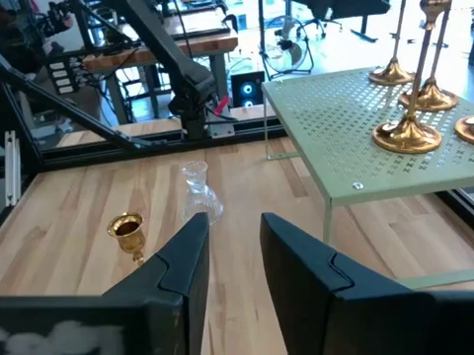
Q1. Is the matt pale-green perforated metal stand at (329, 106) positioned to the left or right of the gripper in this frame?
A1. right

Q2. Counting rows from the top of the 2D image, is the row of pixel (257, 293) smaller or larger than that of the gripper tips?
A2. larger

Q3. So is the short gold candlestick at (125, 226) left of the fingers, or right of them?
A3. left

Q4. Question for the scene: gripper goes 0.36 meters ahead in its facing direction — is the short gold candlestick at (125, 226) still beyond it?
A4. nope

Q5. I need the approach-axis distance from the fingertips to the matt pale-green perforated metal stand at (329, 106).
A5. 0.354 meters

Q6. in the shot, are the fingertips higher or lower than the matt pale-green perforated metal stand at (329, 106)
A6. lower

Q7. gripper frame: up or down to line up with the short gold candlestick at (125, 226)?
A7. down

